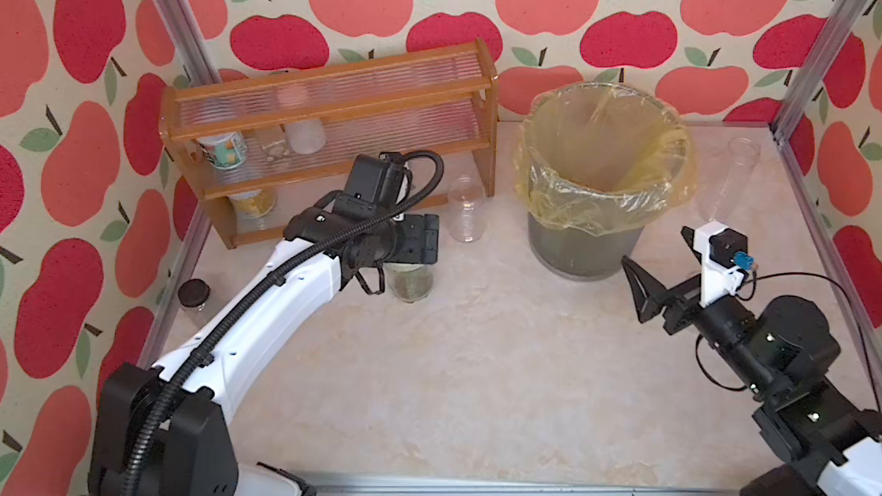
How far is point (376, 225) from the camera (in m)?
0.682
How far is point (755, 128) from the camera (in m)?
1.238
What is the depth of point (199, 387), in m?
0.436
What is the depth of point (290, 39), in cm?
110.5
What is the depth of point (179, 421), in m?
0.412
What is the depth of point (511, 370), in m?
0.901
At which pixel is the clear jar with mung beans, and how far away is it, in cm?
(466, 194), 99.3 cm
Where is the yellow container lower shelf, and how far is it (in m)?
(256, 202), 1.034 m
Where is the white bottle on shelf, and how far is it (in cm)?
(306, 136), 97.1 cm
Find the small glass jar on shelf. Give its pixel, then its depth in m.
(279, 155), 0.964 m
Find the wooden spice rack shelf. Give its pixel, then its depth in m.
(233, 144), 0.930 m
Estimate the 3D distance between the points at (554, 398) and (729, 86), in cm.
73.6
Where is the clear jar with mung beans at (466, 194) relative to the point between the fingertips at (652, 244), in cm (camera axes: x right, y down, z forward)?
-23.9, -5.8, 25.8
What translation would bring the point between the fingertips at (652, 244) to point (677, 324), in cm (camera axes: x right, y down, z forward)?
0.8, 8.5, -6.5
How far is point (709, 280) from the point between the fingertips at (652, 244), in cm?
11.1
